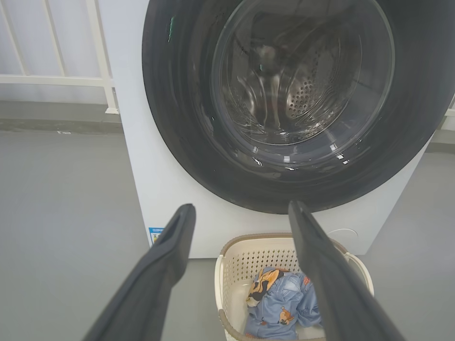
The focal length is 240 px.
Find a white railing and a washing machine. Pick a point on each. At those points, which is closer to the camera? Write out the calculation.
White railing: at (26, 78), depth ≈ 101.6 cm
Washing machine: at (275, 142), depth ≈ 47.9 cm
Depths: 47.9 < 101.6
Closer: washing machine
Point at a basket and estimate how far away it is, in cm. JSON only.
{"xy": [252, 252], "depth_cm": 55.8}
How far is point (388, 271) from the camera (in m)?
0.638
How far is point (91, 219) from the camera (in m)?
0.692
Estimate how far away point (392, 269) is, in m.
0.645
